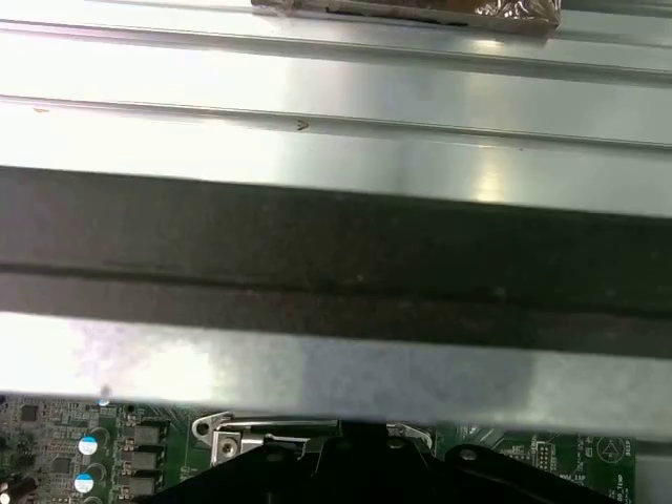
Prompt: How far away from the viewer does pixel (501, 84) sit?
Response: I'd estimate 21.9 centimetres.

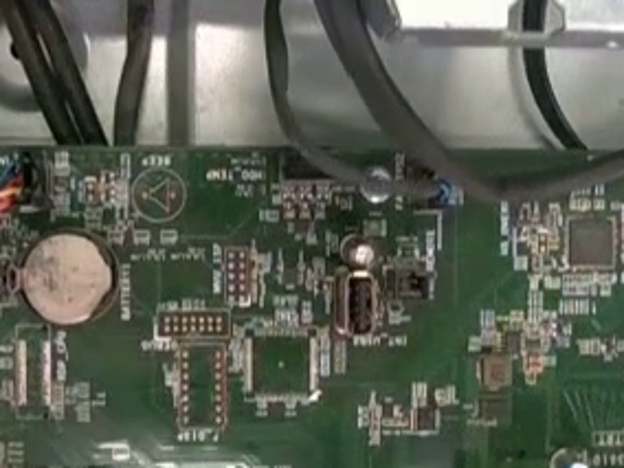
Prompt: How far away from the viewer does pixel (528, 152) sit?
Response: I'd estimate 20.9 centimetres.

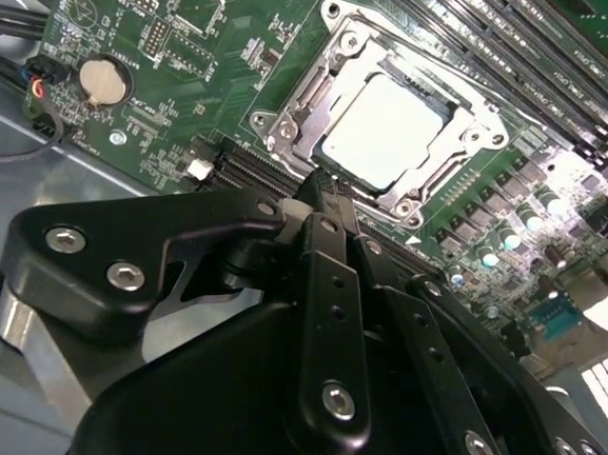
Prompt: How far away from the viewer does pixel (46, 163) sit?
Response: I'd estimate 18.6 centimetres.

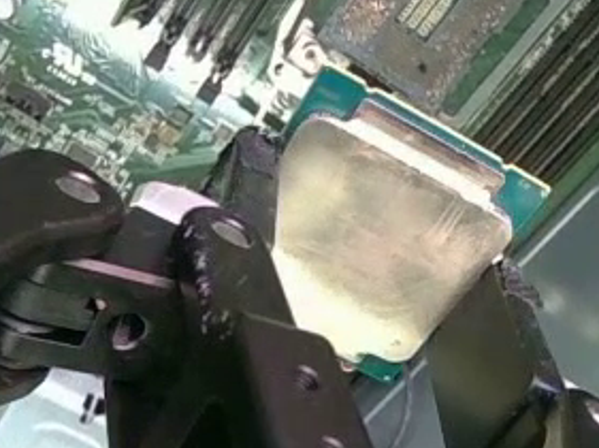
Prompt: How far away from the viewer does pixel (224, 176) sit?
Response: I'd estimate 14.3 centimetres.

